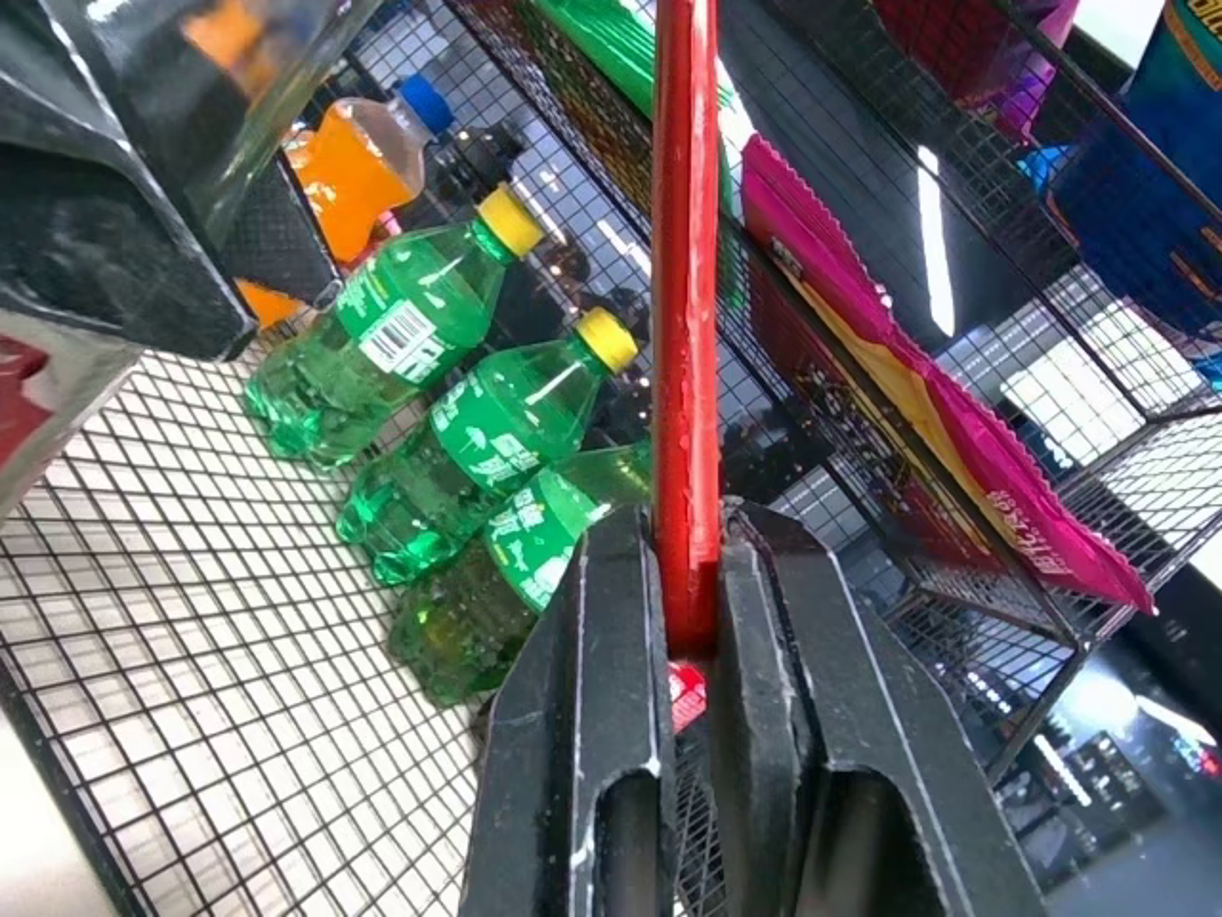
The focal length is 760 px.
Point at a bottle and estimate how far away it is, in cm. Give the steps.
Position in the image: (417, 304)
Endpoints: (272, 441), (524, 207)
Span in the image = √((524 − 272)² + (441 − 207)²) = 344 px
Physical span ≈ 16.1 cm
Distance from the camera = focal length × physical span / span in the image = 760 × 16.1 / 344 = 35.6 cm
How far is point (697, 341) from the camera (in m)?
0.08
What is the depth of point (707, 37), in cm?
8.8
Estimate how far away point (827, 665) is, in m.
0.07
